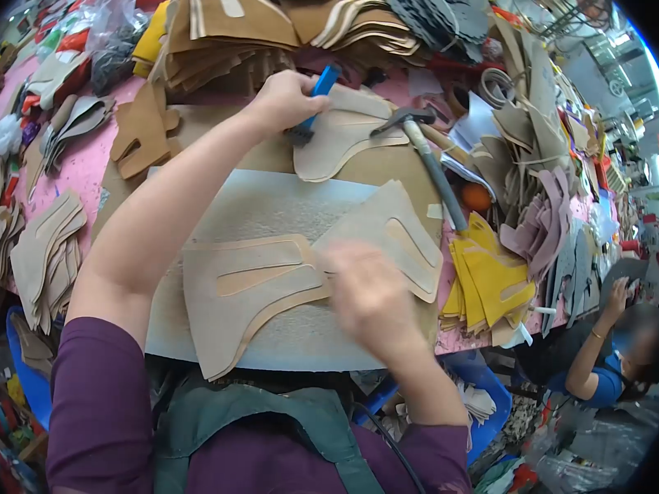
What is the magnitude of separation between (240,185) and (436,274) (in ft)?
1.010

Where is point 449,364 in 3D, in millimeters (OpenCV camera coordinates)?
(336, 319, 586)

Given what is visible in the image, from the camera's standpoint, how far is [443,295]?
0.422 meters

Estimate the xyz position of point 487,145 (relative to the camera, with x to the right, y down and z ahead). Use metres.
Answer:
(0.294, -0.186, 0.374)

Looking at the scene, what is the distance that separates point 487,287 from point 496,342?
6.30 inches

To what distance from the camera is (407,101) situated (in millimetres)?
424

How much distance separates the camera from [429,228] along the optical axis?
0.385m

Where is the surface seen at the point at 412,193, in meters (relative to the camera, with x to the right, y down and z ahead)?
(0.131, -0.083, 0.378)

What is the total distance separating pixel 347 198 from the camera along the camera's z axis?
0.328 metres

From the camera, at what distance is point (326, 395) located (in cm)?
29.2

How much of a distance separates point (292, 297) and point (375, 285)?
0.113 metres

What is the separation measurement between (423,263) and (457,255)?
0.239 ft

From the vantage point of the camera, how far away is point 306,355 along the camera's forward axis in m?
0.309

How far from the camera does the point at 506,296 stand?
376mm

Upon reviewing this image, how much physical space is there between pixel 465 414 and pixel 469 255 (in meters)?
0.252

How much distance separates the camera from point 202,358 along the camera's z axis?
0.275 metres

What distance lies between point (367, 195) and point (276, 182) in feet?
0.392

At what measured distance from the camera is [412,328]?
24.7cm
